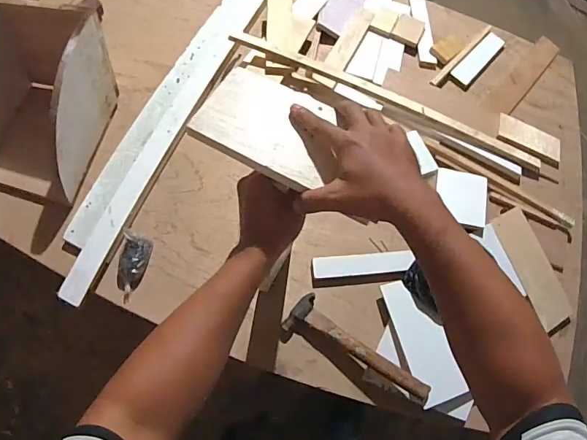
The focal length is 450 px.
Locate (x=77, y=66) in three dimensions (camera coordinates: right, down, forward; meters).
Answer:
(-0.423, -0.289, 0.765)

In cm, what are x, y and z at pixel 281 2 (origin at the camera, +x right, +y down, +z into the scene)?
(-3.2, -59.6, 113.3)

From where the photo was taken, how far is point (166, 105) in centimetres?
101.5

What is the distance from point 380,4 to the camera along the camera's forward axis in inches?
48.69

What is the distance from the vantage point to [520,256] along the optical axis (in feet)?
3.085

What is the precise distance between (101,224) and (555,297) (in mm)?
1019

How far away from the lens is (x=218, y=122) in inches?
19.53

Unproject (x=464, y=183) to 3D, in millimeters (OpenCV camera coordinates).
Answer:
(403, -77, 1003)

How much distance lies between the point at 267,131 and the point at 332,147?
0.085m

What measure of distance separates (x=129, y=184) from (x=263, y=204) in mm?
535

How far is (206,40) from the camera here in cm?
111.7

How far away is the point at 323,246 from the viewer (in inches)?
37.77

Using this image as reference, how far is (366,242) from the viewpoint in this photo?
3.220 feet

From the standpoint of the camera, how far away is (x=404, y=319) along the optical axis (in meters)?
0.860

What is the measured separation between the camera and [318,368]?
0.838m
